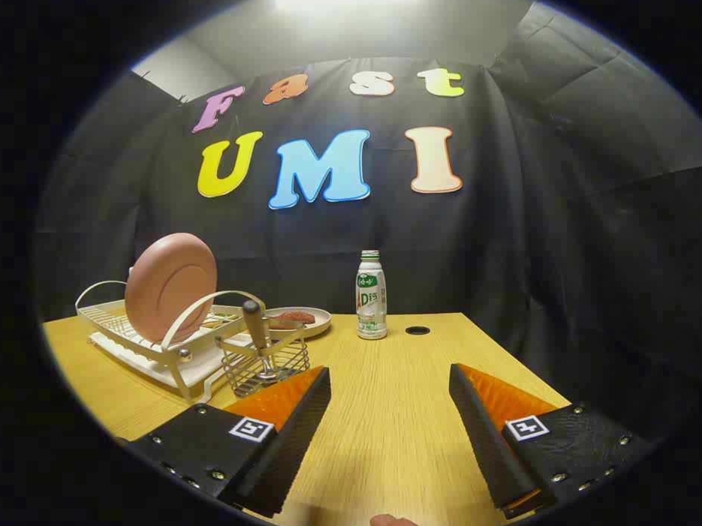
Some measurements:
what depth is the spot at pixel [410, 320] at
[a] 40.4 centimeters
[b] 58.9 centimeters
[b] 58.9 centimeters
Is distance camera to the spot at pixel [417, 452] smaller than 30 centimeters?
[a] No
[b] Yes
[b] Yes
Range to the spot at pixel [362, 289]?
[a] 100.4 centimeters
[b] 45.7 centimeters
[b] 45.7 centimeters
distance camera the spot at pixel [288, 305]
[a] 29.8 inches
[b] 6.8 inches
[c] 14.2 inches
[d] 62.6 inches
[a] 29.8 inches
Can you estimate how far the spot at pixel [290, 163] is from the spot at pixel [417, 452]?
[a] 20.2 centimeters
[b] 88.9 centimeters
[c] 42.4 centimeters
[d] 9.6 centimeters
[b] 88.9 centimeters
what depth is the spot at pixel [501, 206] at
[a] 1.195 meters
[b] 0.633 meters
[b] 0.633 meters
